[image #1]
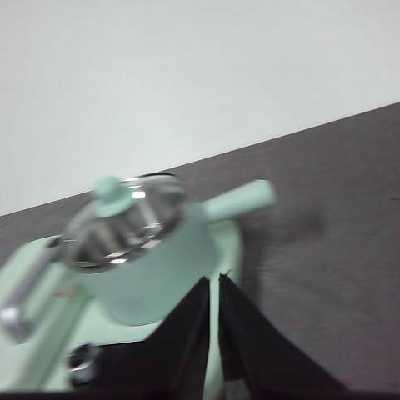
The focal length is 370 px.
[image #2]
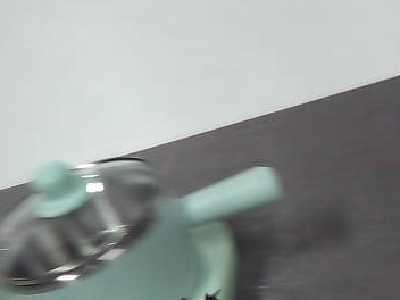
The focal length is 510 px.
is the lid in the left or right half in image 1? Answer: left
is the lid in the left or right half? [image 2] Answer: left
